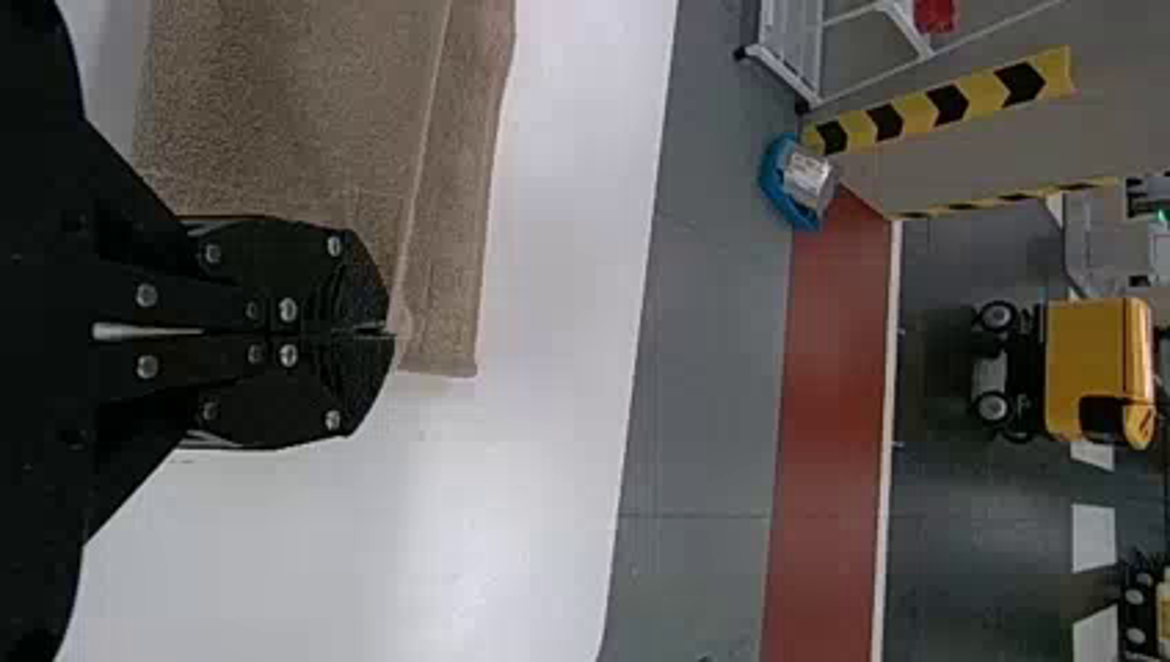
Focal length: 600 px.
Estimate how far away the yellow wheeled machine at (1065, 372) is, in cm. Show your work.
Physical size ≈ 74.0 cm
Edge pixels: (1065, 302), (1065, 439)
Size in pixels = 439 − 302 = 137 px
Distance = focal length × physical size / size in pixels = 600 × 74.0 / 137 = 324.1 cm
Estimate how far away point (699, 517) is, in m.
1.708
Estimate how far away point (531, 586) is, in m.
0.374
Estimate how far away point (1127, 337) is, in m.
2.972
